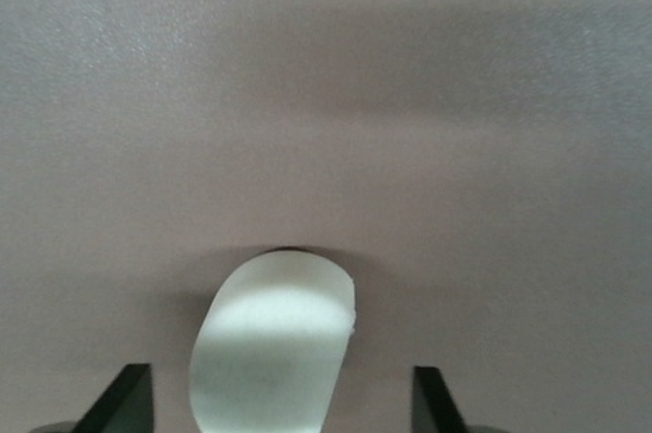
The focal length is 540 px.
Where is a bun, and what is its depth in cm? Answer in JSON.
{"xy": [267, 380], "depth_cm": 15.0}
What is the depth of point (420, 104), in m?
0.16
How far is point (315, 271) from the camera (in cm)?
15.9
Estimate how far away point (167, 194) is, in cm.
16.8
